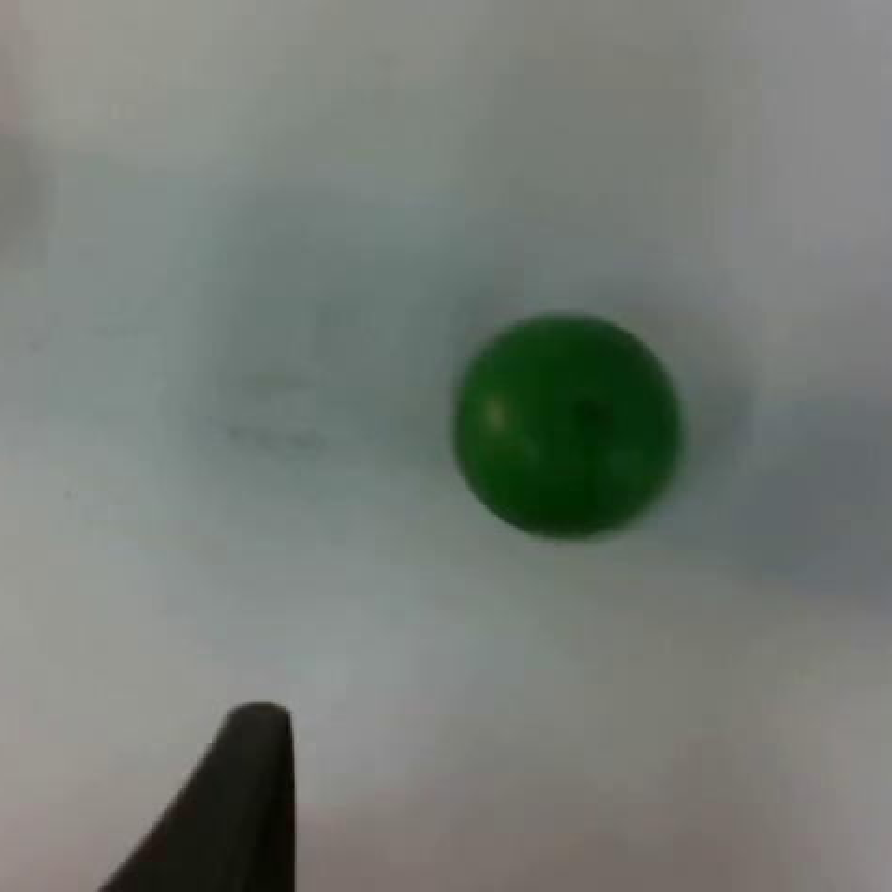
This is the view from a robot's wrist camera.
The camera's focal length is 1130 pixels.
the ball width (real)	4.5 cm.
the ball depth from viewpoint	21.2 cm.
